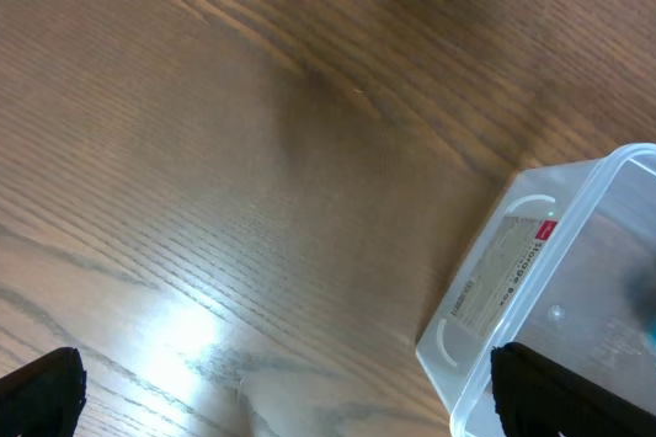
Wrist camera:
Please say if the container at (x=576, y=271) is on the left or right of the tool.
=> I'd say right.
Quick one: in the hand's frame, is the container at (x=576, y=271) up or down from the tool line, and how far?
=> You'd move 9.6 cm down.
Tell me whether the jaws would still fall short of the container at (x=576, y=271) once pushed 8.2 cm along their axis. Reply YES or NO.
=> YES
